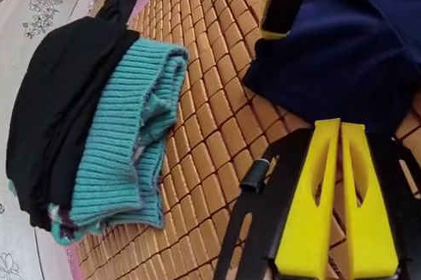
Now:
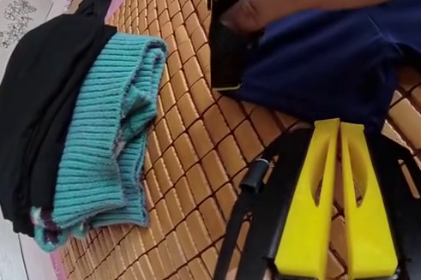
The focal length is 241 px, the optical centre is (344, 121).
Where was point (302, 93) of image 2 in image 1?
[318, 114]
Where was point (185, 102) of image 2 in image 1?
[204, 112]
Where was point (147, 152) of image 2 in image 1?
[166, 157]
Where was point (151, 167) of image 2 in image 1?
[168, 172]
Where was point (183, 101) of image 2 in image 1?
[203, 111]
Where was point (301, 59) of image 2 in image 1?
[319, 79]
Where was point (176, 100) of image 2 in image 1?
[195, 109]
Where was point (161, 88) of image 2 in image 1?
[181, 96]
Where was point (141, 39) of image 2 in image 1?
[163, 47]
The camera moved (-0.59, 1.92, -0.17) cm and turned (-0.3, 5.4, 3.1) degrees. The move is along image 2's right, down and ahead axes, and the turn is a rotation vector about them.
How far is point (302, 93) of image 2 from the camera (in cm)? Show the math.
Same point in image 1: (318, 114)
Lens distortion: small
Corrected for the turn = (318, 114) rotated by (0.3, -5.4, -3.1) degrees = (294, 115)
Disparity in y = 115 - 93 = 22 px
Pixels from centre = 115 - 121 = -6 px
Depth = (focal length * move down - pixels from centre * move ahead) / disparity = (241 * 1.92 - (-6) * (-0.17)) / 22 = (462.72 - 1.02) / 22 = 461.7 / 22 = 21.0 cm
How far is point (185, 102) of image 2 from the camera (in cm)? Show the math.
Same point in image 1: (204, 112)
Lens distortion: too large to triangulate
Depth ~ 24.2 cm
